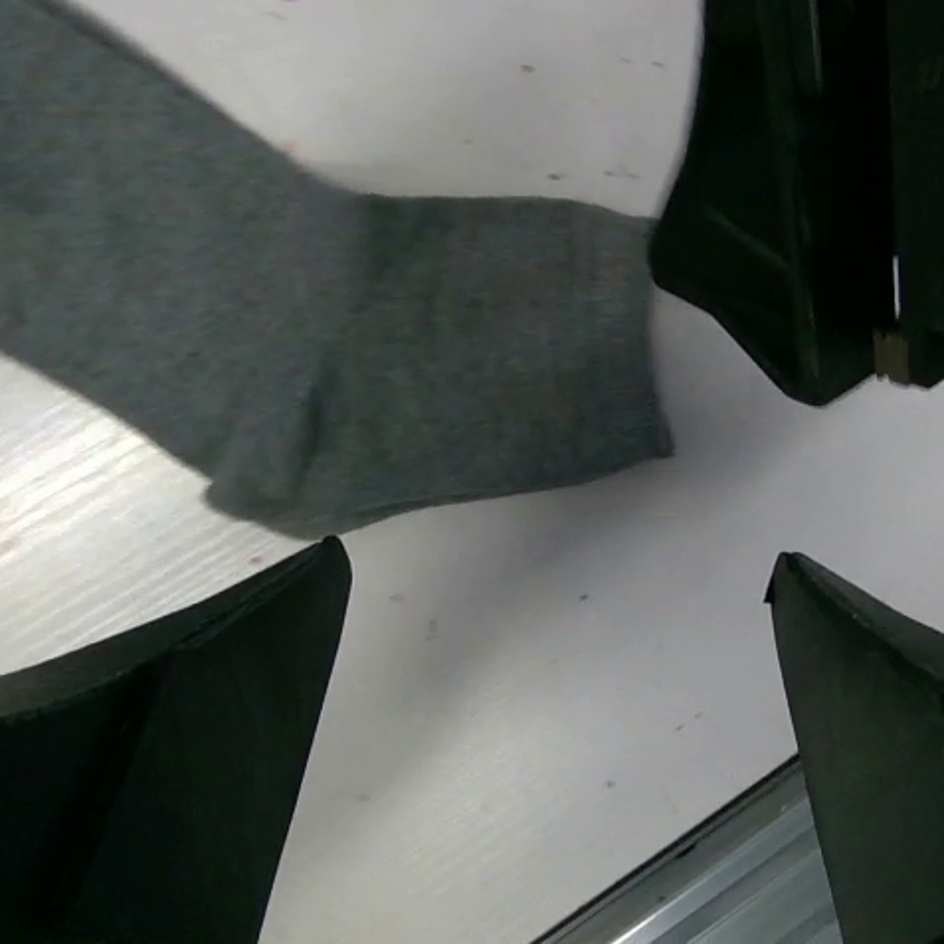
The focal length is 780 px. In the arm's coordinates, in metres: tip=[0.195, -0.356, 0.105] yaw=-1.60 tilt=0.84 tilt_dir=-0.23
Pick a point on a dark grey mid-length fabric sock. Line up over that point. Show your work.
Dark grey mid-length fabric sock: pixel (361, 359)
Where the gripper would land: (507, 510)
Offset right in the picture ≈ -0.042 m
Offset up in the picture ≈ 0.046 m
Picture right, in the arm's axes = (cos(yaw), sin(yaw)) = (cos(-1.60), sin(-1.60)) = (-0.029, -1.000)
Picture up, in the arm's axes = (-sin(yaw), cos(yaw)) = (1.000, -0.029)
Move = offset right · picture right + offset up · picture up = -0.042 · (-0.029, -1.000) + 0.046 · (1.000, -0.029) = (0.047, 0.041) m
New position = tip + move = (0.195, -0.356) + (0.047, 0.041) = (0.242, -0.315) m
Length of the move = √(0.047² + 0.041²) = 0.062 m
Already lined up (within 0.02 m)? 0.062 ≥ 0.02, so no
